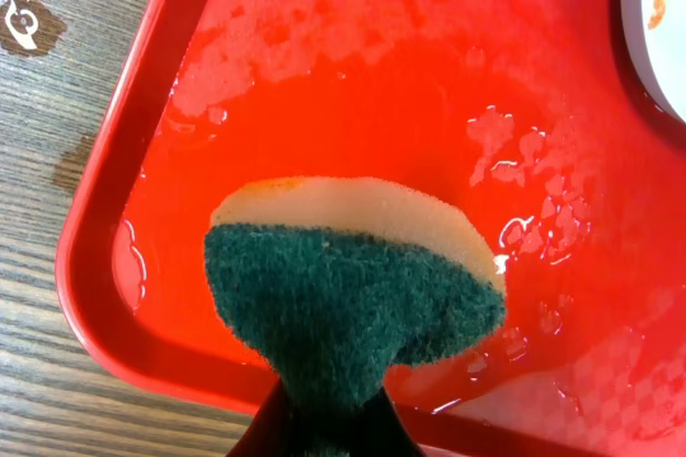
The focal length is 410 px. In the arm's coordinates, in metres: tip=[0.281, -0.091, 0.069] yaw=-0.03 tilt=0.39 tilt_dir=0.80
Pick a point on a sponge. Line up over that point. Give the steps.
Sponge: pixel (349, 286)
Spot straight below the gripper: (277, 277)
Offset right in the picture ≈ -0.003 m
Offset up in the picture ≈ 0.029 m (measured in the arm's xy plane; from this camera angle, the point appears below the landing spot)
Picture right, in the arm's axes = (cos(yaw), sin(yaw)) = (cos(-0.03), sin(-0.03)) = (1.000, -0.030)
Picture up, in the arm's axes = (-sin(yaw), cos(yaw)) = (0.030, 1.000)
Move = offset right × picture right + offset up × picture up = -0.003 × (1.000, -0.030) + 0.029 × (0.030, 1.000) = (-0.002, 0.029) m
Goal = tip + move = (0.281, -0.091) + (-0.002, 0.029) = (0.279, -0.062) m
Distance to move = √((-0.002)² + 0.029²) = 0.029 m
Already lined up (within 0.02 m)? 0.029 ≥ 0.02, so no
